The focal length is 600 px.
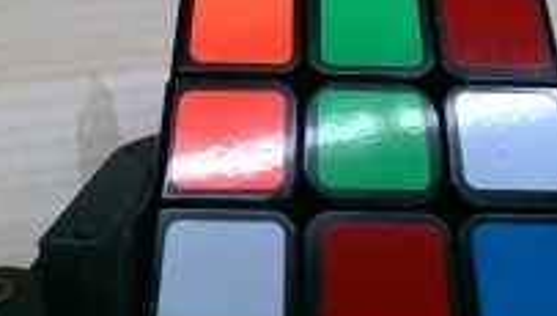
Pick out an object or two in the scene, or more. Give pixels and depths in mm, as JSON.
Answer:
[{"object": "puzzle cube", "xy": [369, 160], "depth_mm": 80}]

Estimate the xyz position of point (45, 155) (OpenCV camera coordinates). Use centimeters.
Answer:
(-5.4, -0.1, 14.2)

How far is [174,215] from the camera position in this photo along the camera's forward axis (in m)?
0.08

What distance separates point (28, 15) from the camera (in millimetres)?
159

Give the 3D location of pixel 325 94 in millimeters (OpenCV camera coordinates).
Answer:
(7, -9, 84)

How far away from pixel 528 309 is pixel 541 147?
0.02 meters

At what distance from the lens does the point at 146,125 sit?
0.476ft

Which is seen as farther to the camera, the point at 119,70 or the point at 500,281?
the point at 119,70

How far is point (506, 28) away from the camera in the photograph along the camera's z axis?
0.09 m

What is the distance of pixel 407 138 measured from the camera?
0.08 metres

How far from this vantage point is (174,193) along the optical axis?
78 millimetres

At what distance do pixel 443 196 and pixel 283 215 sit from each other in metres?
0.02

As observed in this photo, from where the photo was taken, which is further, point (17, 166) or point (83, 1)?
point (83, 1)

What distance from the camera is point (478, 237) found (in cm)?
7.5

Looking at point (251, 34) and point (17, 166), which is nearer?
point (251, 34)

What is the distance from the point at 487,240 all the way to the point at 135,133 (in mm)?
93

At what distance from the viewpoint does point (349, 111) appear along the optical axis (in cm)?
8.3

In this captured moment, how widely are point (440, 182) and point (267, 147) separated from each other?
24mm
